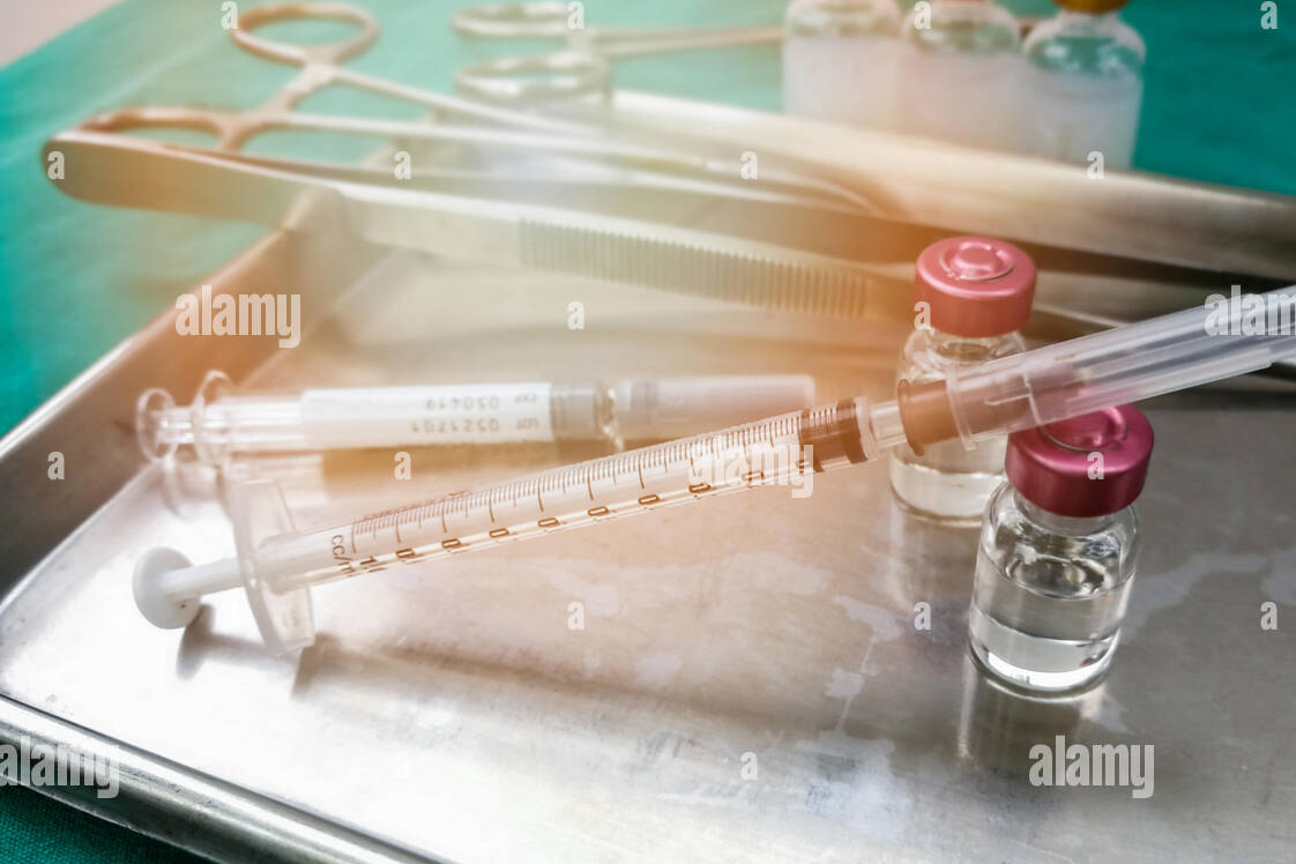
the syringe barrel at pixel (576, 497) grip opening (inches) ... 0.3
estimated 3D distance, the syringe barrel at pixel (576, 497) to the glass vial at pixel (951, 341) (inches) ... 2.1
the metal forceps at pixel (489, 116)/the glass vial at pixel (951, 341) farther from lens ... metal forceps
